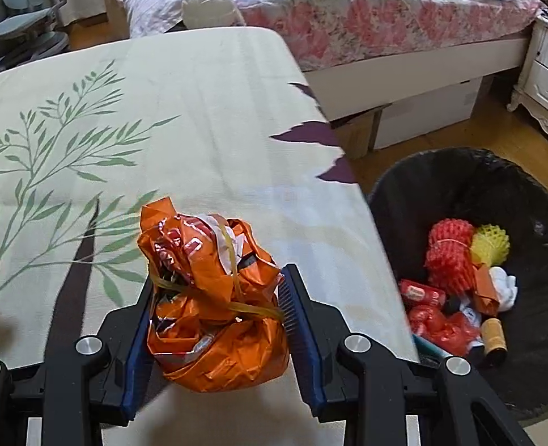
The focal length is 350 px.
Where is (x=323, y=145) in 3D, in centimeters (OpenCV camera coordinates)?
(3.4, -5.0, 22.5)

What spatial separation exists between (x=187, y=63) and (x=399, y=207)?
23.7cm

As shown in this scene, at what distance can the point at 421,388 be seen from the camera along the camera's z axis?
69 millimetres

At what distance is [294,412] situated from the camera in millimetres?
122

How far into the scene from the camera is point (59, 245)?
15.9 centimetres

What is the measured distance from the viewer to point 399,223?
31.0 centimetres

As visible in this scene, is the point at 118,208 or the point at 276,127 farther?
the point at 276,127

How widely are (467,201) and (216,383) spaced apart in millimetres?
365

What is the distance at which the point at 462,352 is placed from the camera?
267mm

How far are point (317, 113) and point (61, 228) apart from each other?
0.19 meters

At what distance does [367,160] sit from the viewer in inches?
45.90

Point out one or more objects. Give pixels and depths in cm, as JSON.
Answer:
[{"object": "orange bag", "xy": [215, 306], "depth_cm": 8.6}]

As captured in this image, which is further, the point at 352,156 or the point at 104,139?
the point at 352,156

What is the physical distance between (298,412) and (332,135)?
0.18 metres

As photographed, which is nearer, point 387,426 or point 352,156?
point 387,426

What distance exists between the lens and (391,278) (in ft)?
0.55

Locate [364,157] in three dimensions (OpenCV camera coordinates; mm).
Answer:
(318, -221, 1173)

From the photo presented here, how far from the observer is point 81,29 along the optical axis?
6.981 ft
